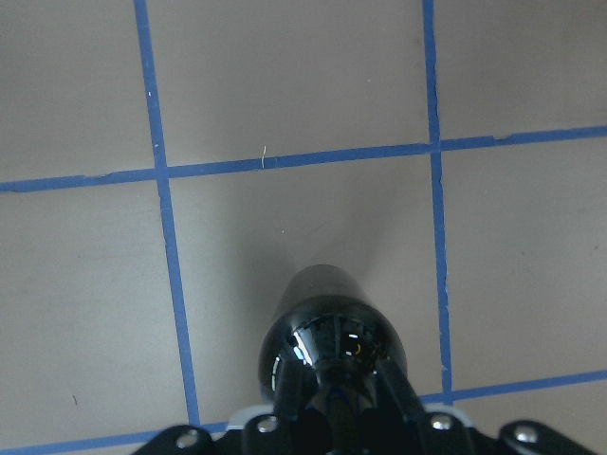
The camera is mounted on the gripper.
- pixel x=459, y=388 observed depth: 0.423 m
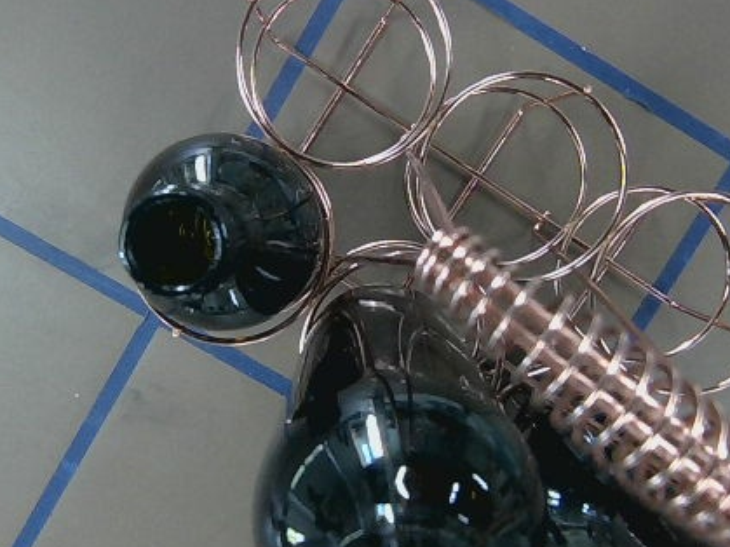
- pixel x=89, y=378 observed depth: 0.453 m
